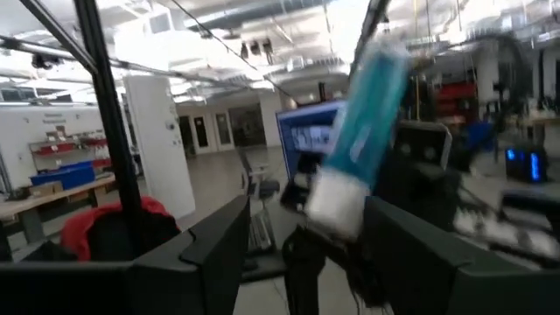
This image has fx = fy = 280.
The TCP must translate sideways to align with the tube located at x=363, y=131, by 2.4 cm right.
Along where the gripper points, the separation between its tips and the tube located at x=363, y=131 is 1.8 cm.
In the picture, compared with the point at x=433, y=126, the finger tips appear lower.
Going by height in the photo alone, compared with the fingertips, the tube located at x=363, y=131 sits higher.
